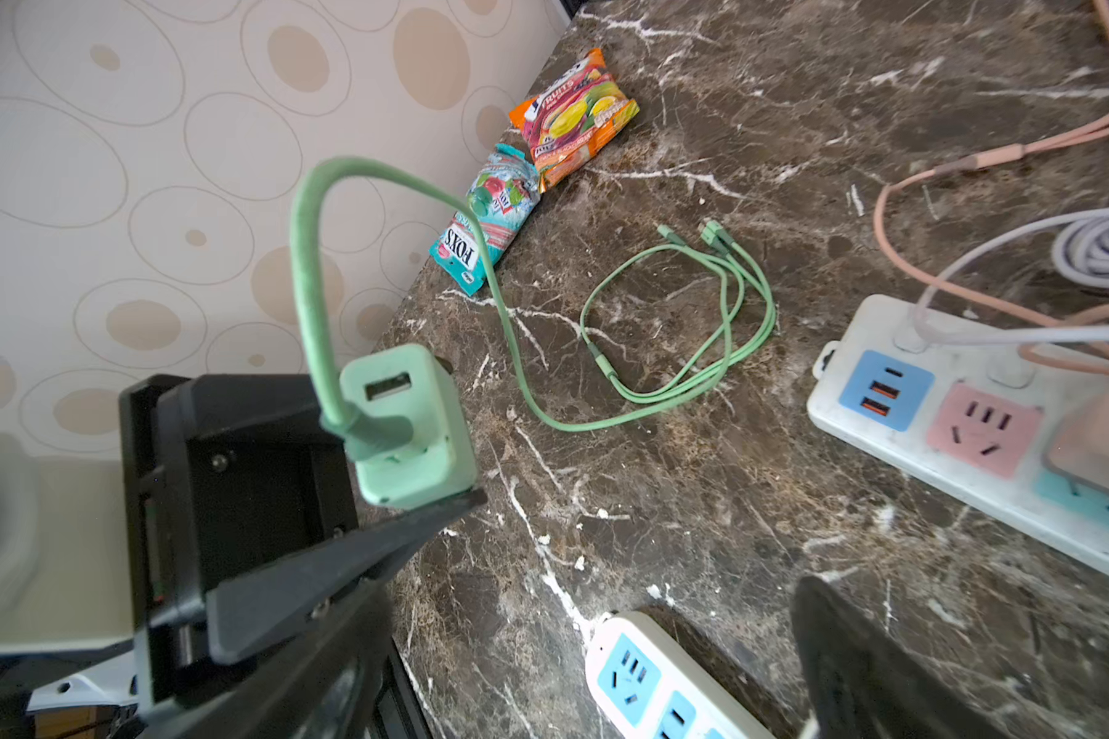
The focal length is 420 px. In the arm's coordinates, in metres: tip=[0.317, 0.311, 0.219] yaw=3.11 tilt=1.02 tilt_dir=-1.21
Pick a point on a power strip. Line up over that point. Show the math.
Power strip: at (955, 386)
Going straight down, the gripper lands at: (765, 582)
Error right in the image ≈ 0.112 m
Error up in the image ≈ 0.085 m
Image right, in the arm's axes = (cos(yaw), sin(yaw)) = (cos(3.11), sin(3.11)) = (-1.000, 0.032)
Image up, in the arm's axes = (-sin(yaw), cos(yaw)) = (-0.032, -1.000)
Move = error right × image right + error up × image up = 0.112 × (-1.000, 0.032) + 0.085 × (-0.032, -1.000) = (-0.115, -0.081) m
Target = tip + move = (0.317, 0.311) + (-0.115, -0.081) = (0.202, 0.230) m
Distance to move = √((-0.115)² + (-0.081)²) = 0.141 m
Lined up before the move (within 0.02 m)? 0.141 ≥ 0.02, so no
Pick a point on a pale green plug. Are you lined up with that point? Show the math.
Pale green plug: at (396, 383)
Going straight down, the gripper lands at: (765, 582)
Error right in the image ≈ -0.049 m
Error up in the image ≈ 0.051 m
Image right, in the arm's axes = (cos(yaw), sin(yaw)) = (cos(3.11), sin(3.11)) = (-1.000, 0.032)
Image up, in the arm's axes = (-sin(yaw), cos(yaw)) = (-0.032, -1.000)
Move = error right × image right + error up × image up = -0.049 × (-1.000, 0.032) + 0.051 × (-0.032, -1.000) = (0.047, -0.053) m
Target = tip + move = (0.317, 0.311) + (0.047, -0.053) = (0.364, 0.258) m
Distance to move = √(0.047² + (-0.053)²) = 0.071 m
Lined up (within 0.02 m)? 0.071 ≥ 0.02, so no
